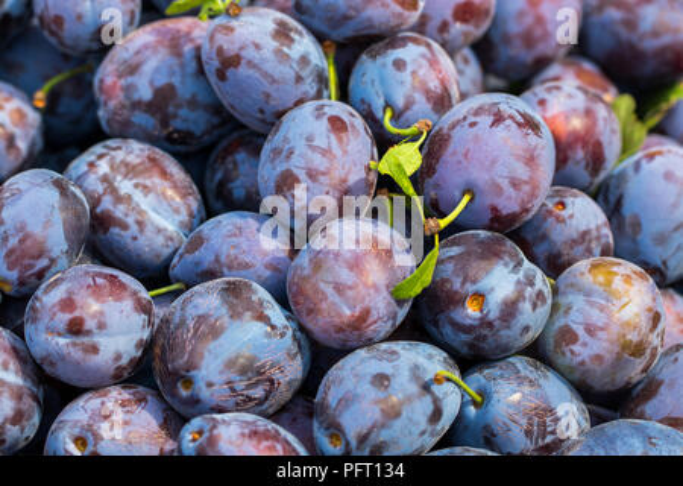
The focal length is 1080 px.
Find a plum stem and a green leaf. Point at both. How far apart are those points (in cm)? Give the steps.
Plum stem: pixel (56, 81), depth ≈ 30.9 cm
Green leaf: pixel (629, 125), depth ≈ 33.5 cm
Offset across the image ≈ 17.1 cm
Depth offset = 33.5 − 30.9 = 2.6 cm
Total distance = √(offset across the image² + depth offset²) = √(17.1² + 2.6²) = 17.3 cm
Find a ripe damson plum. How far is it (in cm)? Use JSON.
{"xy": [228, 351], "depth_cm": 24.5}
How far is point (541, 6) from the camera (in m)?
0.326
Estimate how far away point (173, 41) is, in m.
0.293
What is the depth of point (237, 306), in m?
0.248
